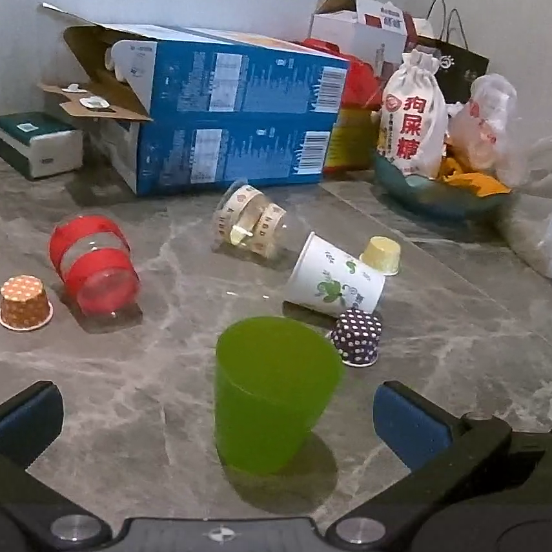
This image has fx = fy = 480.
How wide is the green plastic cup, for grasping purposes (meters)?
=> 0.063 metres
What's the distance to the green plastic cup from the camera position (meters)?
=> 0.262 metres
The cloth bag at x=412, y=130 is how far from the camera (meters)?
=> 0.607 metres
